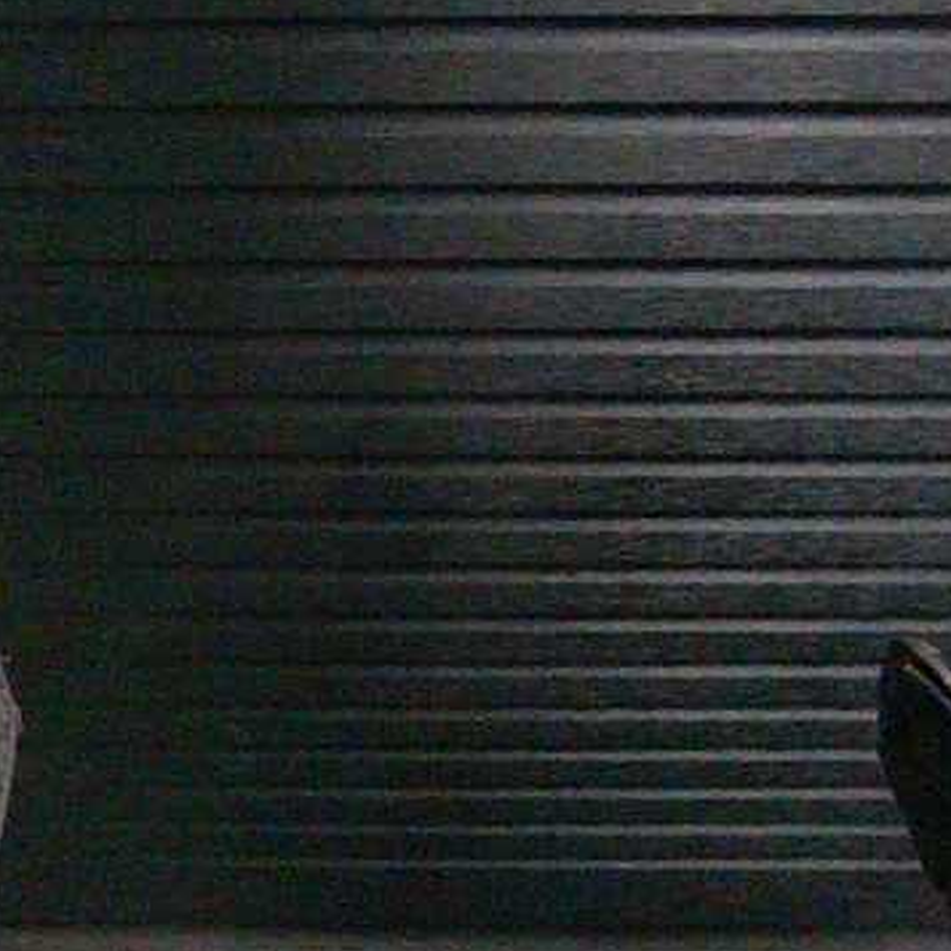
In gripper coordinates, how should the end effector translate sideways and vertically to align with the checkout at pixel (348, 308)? left: 0.7 centimetres / down: 6.4 centimetres
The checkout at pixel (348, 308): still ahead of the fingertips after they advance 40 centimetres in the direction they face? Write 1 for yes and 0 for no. 0
